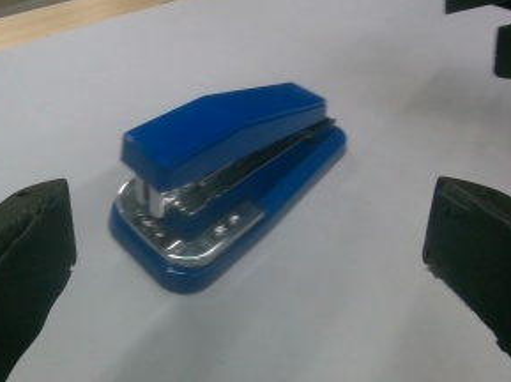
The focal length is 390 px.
### What's the overall length of the blue stapler? Round it.
About 0.11 m

### What depth would a depth sensor at the camera report for the blue stapler? Round it.
About 0.15 m

### Grasp planning: width of the blue top cover? Round it.
About 0.03 m

